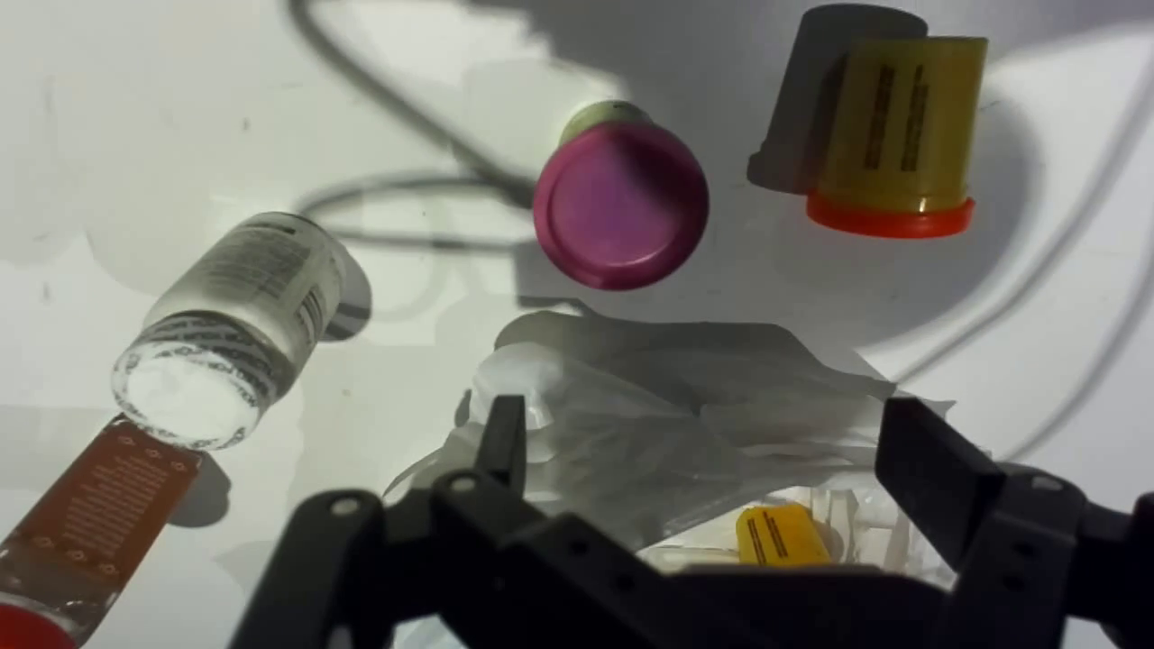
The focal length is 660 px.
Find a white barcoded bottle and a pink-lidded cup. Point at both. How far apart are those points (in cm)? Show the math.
White barcoded bottle: at (210, 366), depth: about 18.1 cm
Pink-lidded cup: at (623, 190), depth: about 19.1 cm
Gap across the image: about 12.4 cm
Depth gap = 19.1 - 18.1 = 1.0 cm
Distance = sqrt(gap across the image^2 + depth gap^2) = sqrt(12.4^2 + 1.0^2) = 12.4 cm
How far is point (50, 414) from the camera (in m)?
0.295
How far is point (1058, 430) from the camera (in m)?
0.314
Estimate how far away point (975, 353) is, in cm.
28.8
